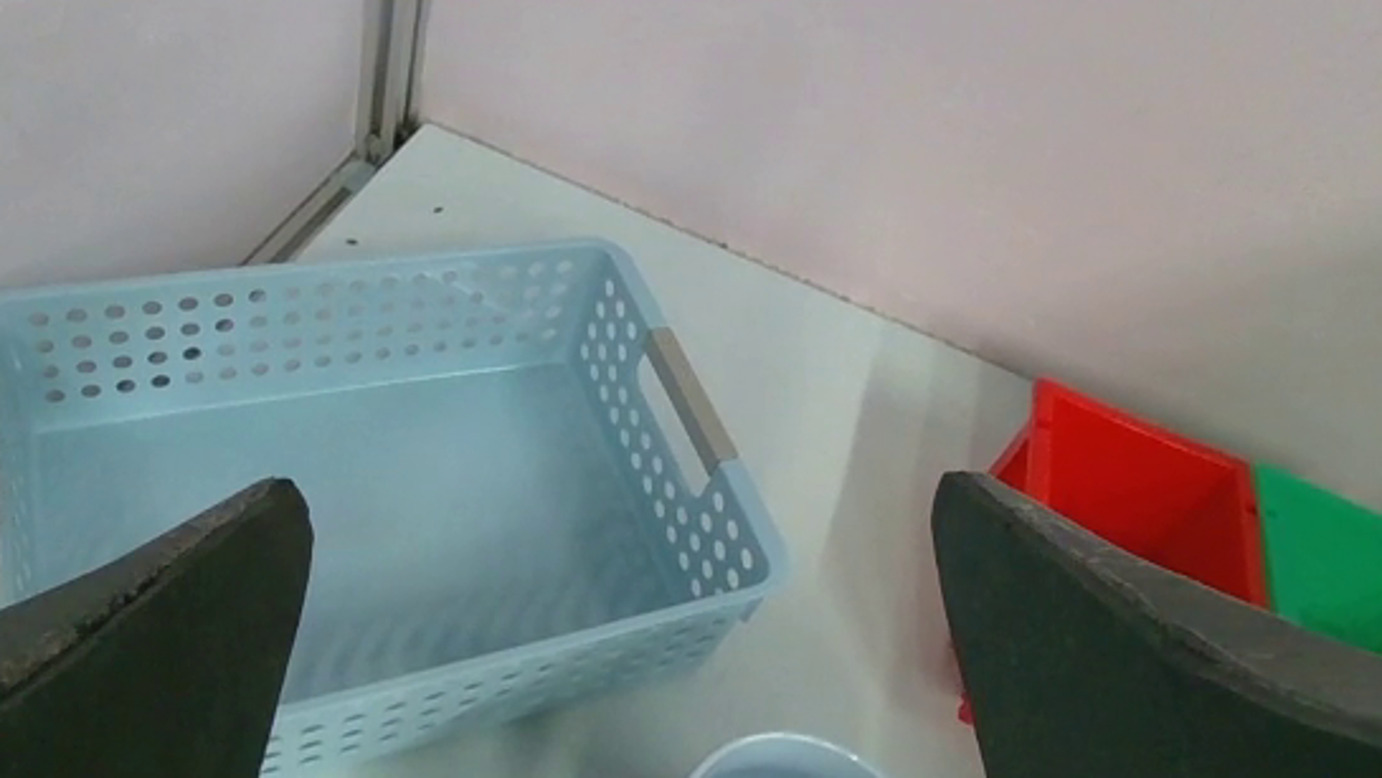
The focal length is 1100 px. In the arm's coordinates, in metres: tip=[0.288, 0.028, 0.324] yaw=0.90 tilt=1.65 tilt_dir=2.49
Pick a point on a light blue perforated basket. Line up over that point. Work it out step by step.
Light blue perforated basket: at (358, 444)
Where the gripper would land: below the picture
Gap right in the picture ≈ -0.064 m
Gap up in the picture ≈ 0.262 m
Picture right, in the arm's axes = (cos(yaw), sin(yaw)) = (cos(0.90), sin(0.90)) = (0.622, 0.783)
Picture up, in the arm's axes = (-sin(yaw), cos(yaw)) = (-0.783, 0.622)
Move = gap right * picture right + gap up * picture up = -0.064 * (0.622, 0.783) + 0.262 * (-0.783, 0.622) = (-0.245, 0.113) m
Target = tip + move = (0.288, 0.028) + (-0.245, 0.113) = (0.043, 0.141) m
Length of the move = sqrt((-0.245)^2 + 0.113^2) = 0.270 m
Lined up before moving (within 0.02 m)? 0.270 >= 0.02, so no
